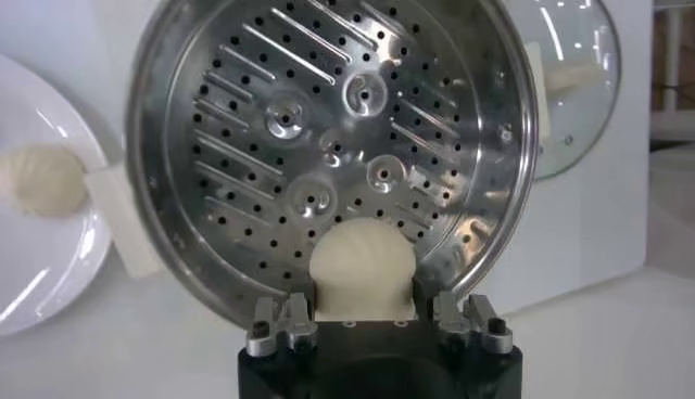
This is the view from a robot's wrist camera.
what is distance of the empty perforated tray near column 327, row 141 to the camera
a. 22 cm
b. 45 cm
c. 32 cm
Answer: c. 32 cm
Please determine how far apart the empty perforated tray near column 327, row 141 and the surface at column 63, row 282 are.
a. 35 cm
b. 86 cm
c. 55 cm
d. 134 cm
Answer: a. 35 cm
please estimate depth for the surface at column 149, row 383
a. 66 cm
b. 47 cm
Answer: b. 47 cm
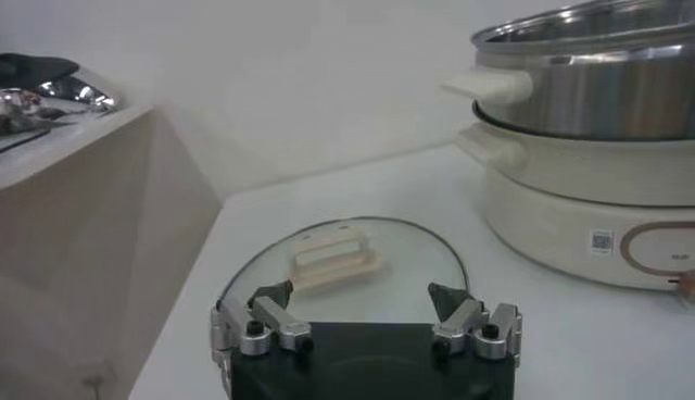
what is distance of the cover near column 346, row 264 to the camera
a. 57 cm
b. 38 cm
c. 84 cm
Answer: b. 38 cm
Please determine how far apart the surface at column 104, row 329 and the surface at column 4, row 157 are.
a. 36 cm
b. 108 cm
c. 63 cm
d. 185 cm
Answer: c. 63 cm
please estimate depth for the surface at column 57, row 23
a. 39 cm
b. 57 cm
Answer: b. 57 cm
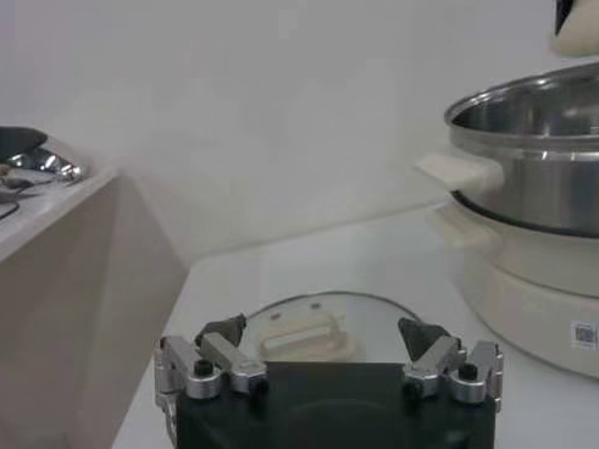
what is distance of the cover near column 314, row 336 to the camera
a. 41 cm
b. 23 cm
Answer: a. 41 cm
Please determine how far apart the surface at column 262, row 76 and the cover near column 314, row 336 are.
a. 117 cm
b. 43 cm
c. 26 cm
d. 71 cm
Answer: b. 43 cm
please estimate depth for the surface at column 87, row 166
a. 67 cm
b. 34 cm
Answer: a. 67 cm
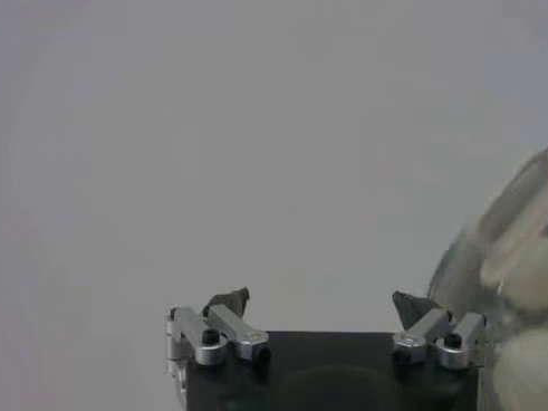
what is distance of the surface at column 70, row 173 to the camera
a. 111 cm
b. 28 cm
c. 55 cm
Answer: c. 55 cm
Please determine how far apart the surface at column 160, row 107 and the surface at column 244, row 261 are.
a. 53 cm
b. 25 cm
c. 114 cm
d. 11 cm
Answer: b. 25 cm
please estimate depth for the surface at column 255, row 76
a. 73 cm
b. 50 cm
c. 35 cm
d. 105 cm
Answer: b. 50 cm
